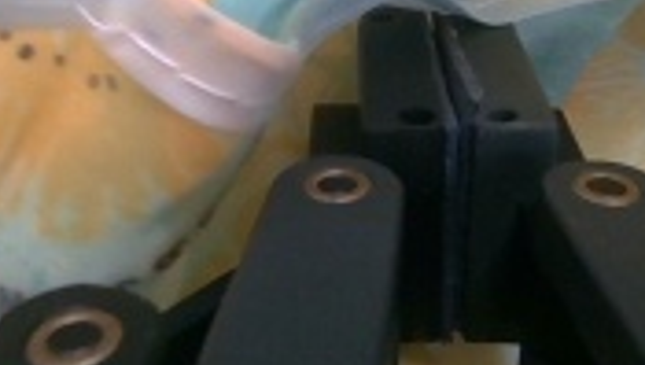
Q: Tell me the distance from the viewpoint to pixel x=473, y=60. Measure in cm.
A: ~9.2 cm.
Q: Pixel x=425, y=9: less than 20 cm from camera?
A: Yep.
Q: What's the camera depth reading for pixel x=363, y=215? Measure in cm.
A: ~7.1 cm.
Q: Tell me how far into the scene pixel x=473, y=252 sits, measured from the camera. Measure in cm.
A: ~8.4 cm.
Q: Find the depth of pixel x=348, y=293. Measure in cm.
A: ~6.3 cm.
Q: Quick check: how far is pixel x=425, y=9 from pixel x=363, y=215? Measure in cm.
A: ~4.3 cm.
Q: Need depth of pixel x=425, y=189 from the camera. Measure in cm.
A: ~8.3 cm.
